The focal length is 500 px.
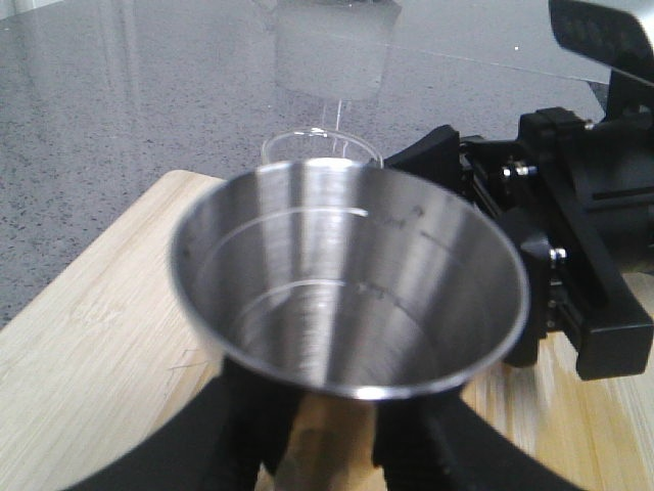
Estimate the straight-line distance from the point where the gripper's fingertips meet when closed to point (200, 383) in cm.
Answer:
8.0

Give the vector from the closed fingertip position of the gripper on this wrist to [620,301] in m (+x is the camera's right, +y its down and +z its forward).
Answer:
(0.082, -0.012, 0.026)

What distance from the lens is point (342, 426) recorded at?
2.39 inches

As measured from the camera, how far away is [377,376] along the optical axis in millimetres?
92

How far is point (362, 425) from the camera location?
60 millimetres

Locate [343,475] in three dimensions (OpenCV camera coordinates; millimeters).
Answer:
(2, 38, 76)

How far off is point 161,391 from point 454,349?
0.421 ft

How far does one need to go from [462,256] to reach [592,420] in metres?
0.148

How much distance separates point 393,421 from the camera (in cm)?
6.4

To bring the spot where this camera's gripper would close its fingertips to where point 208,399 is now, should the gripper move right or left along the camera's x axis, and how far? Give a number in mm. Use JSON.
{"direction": "left", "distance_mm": 19}

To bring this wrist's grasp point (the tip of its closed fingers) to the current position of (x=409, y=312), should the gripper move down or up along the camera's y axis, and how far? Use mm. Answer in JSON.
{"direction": "up", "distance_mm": 18}

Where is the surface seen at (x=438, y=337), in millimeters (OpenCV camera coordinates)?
(18, 18, 83)

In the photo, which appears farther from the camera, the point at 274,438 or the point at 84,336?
the point at 84,336

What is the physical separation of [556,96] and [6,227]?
0.519 metres

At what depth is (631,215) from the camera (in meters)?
0.178

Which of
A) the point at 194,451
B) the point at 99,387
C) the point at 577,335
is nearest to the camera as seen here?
the point at 194,451

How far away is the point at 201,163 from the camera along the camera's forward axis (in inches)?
13.31

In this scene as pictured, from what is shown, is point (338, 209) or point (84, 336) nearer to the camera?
point (338, 209)

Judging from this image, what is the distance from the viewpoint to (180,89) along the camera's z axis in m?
0.433

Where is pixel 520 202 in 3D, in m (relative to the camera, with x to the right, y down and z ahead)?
(0.076, -0.009, 0.198)

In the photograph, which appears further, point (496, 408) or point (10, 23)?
point (10, 23)

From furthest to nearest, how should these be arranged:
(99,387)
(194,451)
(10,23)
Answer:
(10,23)
(99,387)
(194,451)

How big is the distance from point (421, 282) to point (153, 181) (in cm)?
25.9

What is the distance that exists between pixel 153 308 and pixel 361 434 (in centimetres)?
16.0

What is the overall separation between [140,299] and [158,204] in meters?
0.069

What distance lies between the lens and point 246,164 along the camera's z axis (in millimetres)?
345

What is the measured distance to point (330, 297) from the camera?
93 mm
